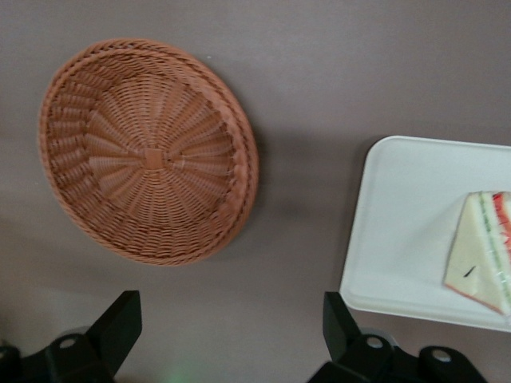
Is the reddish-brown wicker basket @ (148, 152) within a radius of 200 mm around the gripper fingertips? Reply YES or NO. NO
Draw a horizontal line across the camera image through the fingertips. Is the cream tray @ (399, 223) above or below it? above
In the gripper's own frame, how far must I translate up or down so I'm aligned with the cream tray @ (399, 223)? down 29 mm
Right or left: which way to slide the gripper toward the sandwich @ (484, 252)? right
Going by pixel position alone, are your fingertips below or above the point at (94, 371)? above
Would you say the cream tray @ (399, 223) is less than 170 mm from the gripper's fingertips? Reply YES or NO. NO
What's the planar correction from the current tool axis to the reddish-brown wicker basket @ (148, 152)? left 137 mm and up 68 mm
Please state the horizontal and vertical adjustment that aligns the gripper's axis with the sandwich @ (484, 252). right 286 mm and down 50 mm
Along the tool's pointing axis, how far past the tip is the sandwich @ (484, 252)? 200 mm
